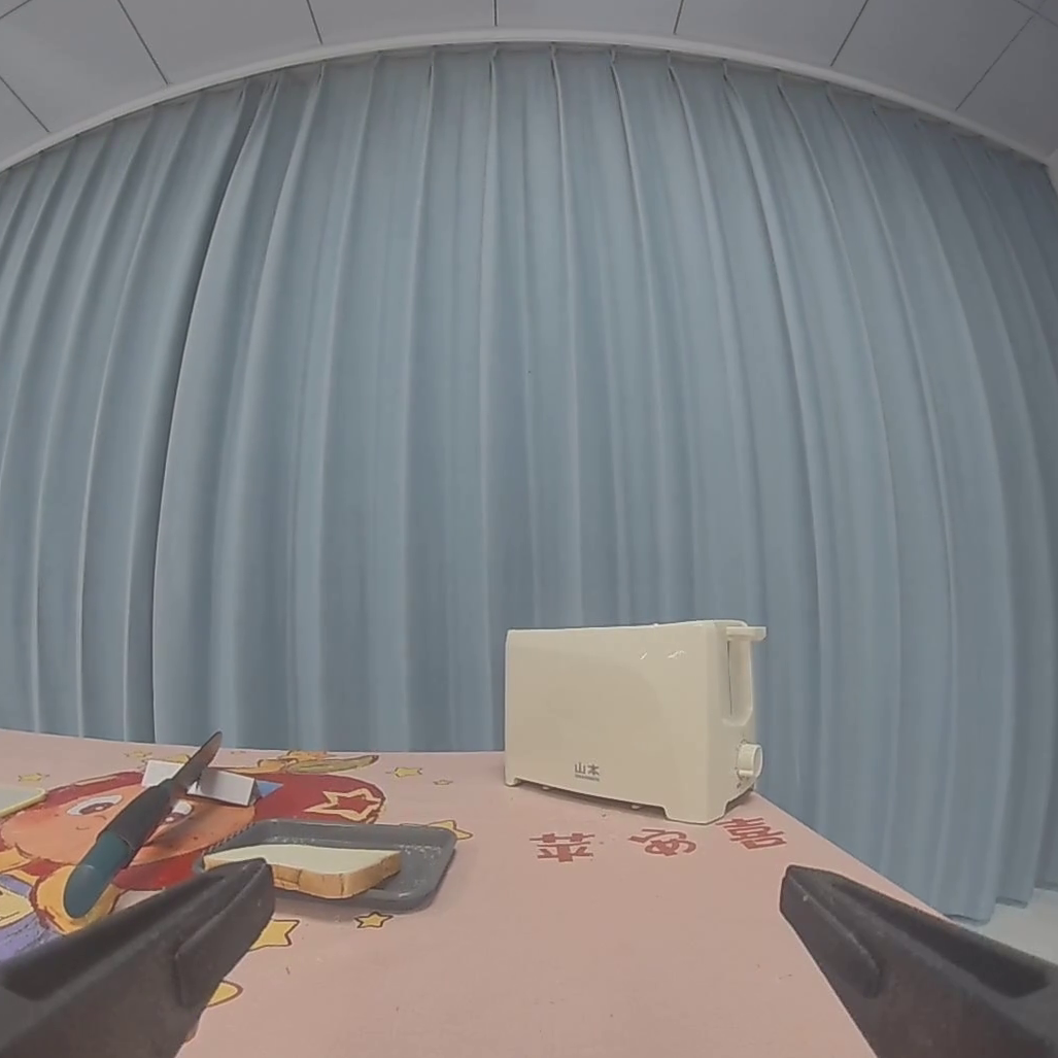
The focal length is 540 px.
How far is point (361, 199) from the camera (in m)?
1.23
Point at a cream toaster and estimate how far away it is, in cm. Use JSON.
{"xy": [638, 717], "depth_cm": 42.9}
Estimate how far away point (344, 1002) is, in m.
0.19
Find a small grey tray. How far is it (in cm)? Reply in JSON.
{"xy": [424, 849], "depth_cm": 35.3}
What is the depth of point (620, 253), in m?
1.21
